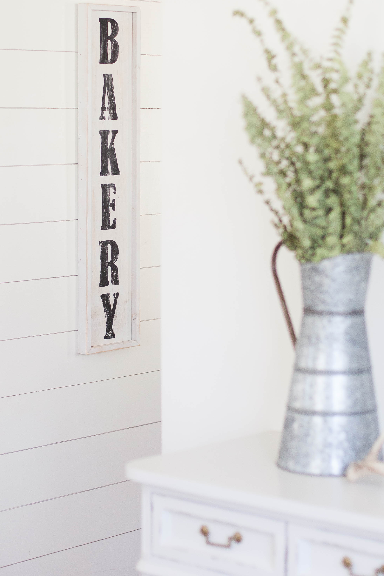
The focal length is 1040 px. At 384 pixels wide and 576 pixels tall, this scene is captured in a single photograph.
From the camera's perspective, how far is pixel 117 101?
11.8 feet

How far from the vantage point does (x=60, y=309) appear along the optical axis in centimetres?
359

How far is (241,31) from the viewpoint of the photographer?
2330mm

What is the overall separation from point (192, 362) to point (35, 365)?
1.18m

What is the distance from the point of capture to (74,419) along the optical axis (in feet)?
12.0

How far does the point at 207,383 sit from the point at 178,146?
564 millimetres

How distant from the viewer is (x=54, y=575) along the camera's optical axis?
3.65 metres

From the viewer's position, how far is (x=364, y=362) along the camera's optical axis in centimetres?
200

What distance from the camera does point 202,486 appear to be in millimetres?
1970

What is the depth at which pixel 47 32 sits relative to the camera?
3454 millimetres

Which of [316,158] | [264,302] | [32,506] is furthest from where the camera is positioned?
[32,506]

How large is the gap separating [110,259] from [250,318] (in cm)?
133

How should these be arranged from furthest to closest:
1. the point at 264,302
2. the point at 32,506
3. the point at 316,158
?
the point at 32,506, the point at 264,302, the point at 316,158

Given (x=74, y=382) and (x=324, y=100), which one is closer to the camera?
(x=324, y=100)

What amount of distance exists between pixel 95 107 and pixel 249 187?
134 cm

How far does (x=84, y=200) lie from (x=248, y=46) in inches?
54.2

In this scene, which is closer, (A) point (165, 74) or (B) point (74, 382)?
(A) point (165, 74)

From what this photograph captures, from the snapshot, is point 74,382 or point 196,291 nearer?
point 196,291

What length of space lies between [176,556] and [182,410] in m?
0.52

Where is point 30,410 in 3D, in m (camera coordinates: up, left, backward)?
(-0.41, 0.54, -3.55)

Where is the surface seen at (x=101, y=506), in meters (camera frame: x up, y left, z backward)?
(-0.77, 0.32, -3.77)

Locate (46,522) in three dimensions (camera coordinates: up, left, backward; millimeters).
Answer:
(-795, 496, -3620)

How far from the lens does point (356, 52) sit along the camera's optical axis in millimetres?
2148
